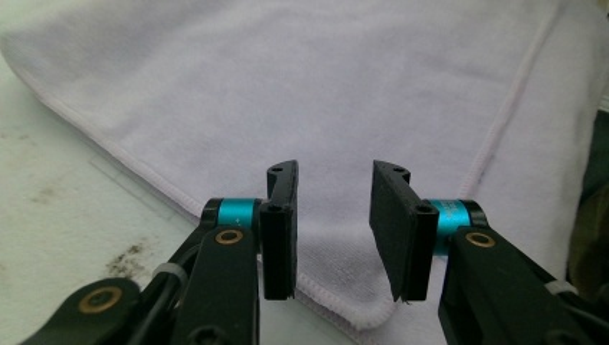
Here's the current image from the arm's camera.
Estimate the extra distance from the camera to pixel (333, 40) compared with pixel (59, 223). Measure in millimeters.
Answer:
85
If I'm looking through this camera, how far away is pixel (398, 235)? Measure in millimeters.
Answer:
82
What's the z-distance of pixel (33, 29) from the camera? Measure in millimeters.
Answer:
232
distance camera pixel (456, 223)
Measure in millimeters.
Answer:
78
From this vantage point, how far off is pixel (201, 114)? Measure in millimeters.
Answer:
211
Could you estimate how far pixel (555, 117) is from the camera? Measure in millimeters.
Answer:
206
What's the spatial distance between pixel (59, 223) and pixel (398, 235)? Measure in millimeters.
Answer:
180
